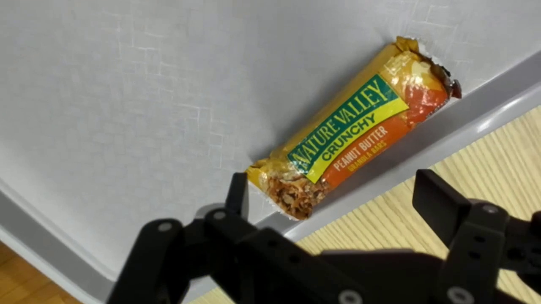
range the spot at pixel column 206, row 145 to the granola bar at column 349, row 130: 0.094 metres
the granola bar at column 349, row 130 distance from lens: 0.167 metres
Euclidean distance the spot at pixel column 339, row 23 to the spot at pixel column 445, row 156: 0.099 metres
est. distance the spot at pixel column 175, row 52 to the spot at pixel column 513, row 226: 0.182 metres
the spot at pixel column 206, row 145 distance to camera: 0.205 metres
